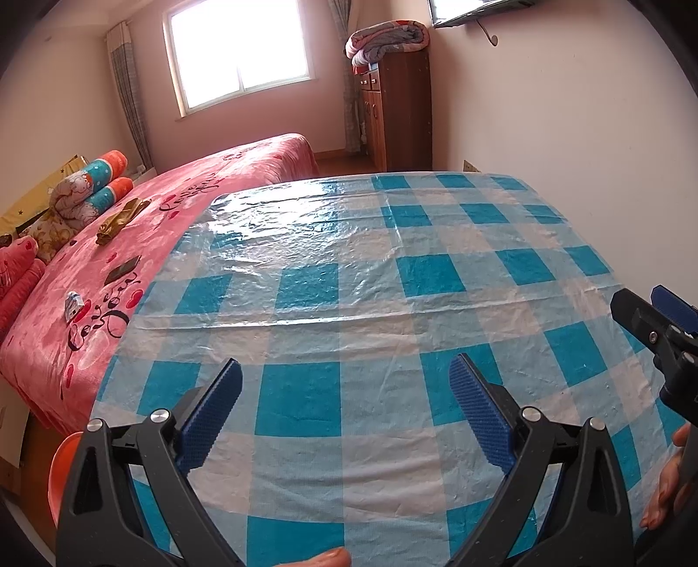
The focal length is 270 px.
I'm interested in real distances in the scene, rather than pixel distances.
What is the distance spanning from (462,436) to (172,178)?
1.73m

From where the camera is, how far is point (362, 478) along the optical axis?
0.402ft

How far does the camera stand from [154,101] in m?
1.77

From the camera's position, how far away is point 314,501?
11.3cm

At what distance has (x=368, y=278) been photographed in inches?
9.62

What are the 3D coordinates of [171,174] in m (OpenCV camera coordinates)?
(-1.167, -0.746, 1.411)

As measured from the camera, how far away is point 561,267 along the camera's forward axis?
228 millimetres

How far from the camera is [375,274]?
0.25 metres

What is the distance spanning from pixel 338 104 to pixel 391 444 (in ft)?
8.80

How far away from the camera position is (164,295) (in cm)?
25.3

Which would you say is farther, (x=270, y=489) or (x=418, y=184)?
(x=418, y=184)

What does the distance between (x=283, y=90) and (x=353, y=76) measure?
0.67 m

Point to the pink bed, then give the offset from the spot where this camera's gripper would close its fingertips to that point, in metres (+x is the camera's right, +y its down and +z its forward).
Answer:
(131,244), offset (-0.693, -0.165, 0.527)

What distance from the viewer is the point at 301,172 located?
1274 millimetres

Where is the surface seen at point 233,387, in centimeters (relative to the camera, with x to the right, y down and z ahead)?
(-4.7, 4.3, 10.0)

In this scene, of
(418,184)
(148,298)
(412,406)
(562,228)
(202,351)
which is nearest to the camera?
(412,406)

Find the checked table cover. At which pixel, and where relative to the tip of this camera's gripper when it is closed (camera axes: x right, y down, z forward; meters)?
(371, 279), offset (0.024, -0.040, 0.111)

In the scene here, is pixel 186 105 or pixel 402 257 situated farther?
pixel 186 105

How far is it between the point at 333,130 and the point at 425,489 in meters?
2.73
